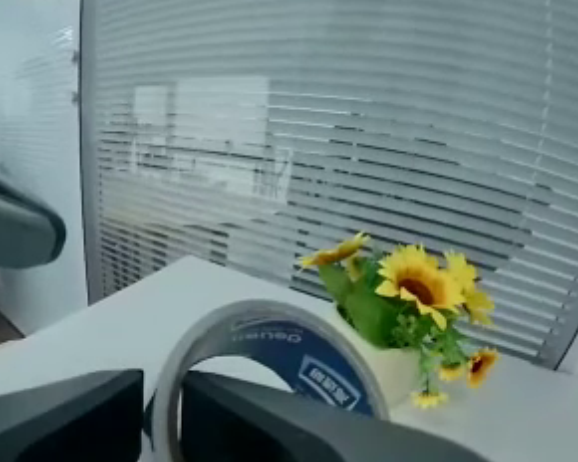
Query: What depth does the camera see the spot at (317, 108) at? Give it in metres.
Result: 0.499 metres
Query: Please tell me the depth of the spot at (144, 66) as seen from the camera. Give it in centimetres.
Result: 55.0 centimetres
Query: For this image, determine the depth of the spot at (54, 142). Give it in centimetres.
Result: 66.6 centimetres
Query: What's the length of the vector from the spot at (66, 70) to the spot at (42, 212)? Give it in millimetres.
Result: 793 millimetres
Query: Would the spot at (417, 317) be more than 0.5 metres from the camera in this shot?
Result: nope
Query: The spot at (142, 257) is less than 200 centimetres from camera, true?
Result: yep
